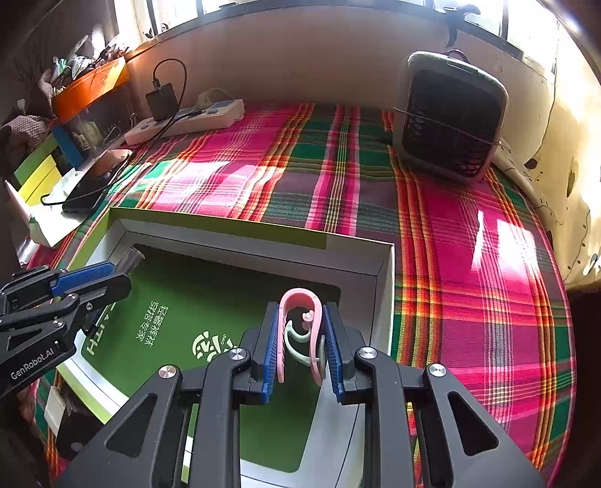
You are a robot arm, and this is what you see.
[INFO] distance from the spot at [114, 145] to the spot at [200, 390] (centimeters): 60.7
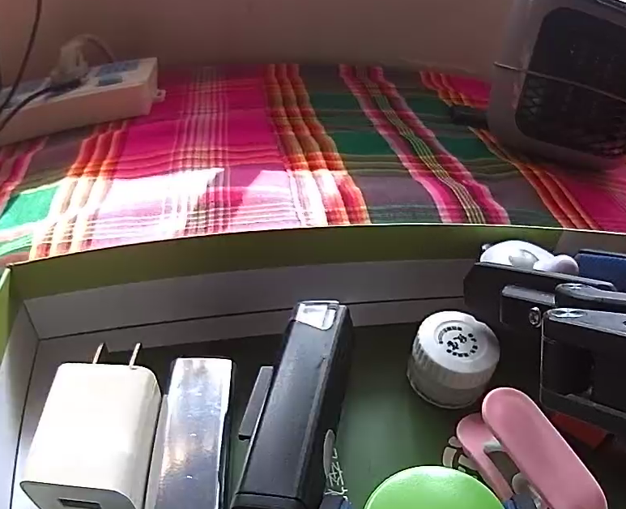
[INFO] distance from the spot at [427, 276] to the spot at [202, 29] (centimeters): 36.5
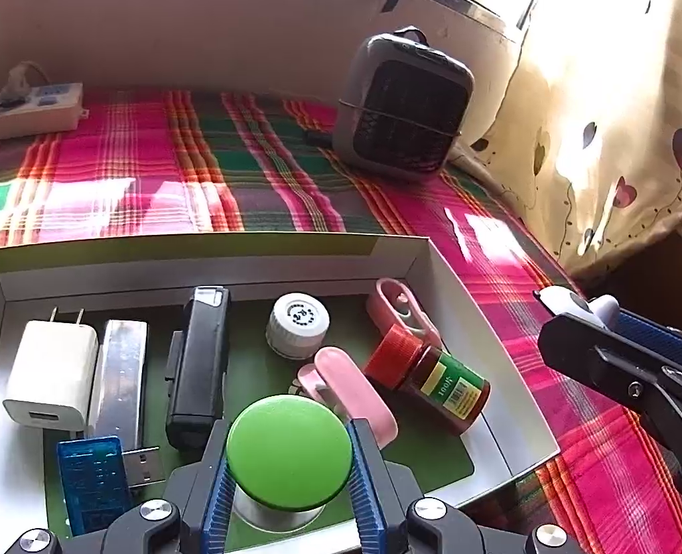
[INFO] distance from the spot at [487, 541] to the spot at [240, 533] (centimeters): 9.5
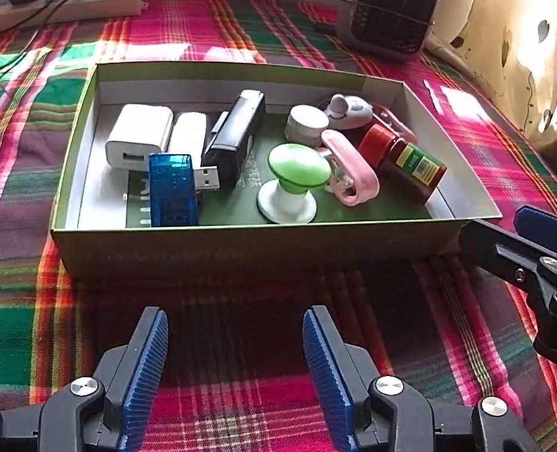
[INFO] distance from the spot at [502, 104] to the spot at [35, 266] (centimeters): 67.9
